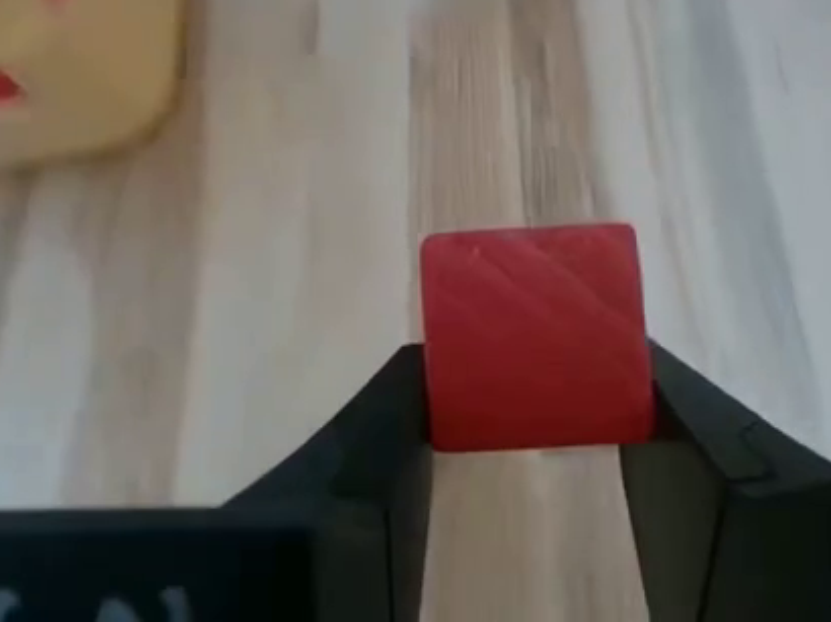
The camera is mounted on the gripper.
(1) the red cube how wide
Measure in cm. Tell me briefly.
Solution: 2.9 centimetres
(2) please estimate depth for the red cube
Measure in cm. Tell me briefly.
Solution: Roughly 8.7 centimetres.
